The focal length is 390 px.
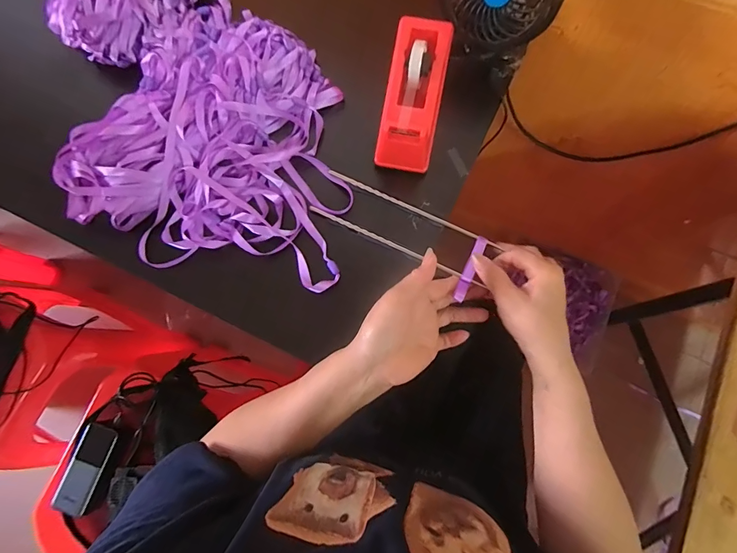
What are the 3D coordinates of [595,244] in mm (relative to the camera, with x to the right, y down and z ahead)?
(563, -79, 978)

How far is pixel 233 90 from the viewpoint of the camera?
0.45 meters

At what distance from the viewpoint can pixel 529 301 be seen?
1.242 ft

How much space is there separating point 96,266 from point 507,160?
1281mm

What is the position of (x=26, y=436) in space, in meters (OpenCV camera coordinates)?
(-0.652, 0.306, 0.751)

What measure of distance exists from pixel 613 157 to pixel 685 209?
198 mm

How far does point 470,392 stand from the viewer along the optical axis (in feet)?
1.88

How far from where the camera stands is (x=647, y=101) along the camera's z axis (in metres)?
0.56

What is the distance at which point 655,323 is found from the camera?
954mm

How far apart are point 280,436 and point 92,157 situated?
1.234ft

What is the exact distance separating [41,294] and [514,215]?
4.359 feet

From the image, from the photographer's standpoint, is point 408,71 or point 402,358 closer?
point 402,358

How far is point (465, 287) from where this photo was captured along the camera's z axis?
0.41 m

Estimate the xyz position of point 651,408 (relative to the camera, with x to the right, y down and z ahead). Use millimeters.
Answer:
(708, 332, 987)

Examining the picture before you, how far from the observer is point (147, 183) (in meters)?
0.43

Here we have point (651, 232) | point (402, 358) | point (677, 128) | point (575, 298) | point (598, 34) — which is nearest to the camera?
point (402, 358)

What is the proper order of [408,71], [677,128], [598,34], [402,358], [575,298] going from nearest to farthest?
[402,358] → [408,71] → [598,34] → [677,128] → [575,298]

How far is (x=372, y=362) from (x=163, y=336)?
2.866 feet

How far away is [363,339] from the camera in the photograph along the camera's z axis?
0.36 meters

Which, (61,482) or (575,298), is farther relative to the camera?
(575,298)

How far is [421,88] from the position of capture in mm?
417

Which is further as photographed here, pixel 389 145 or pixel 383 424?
pixel 383 424

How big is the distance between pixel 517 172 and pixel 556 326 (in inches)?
21.59
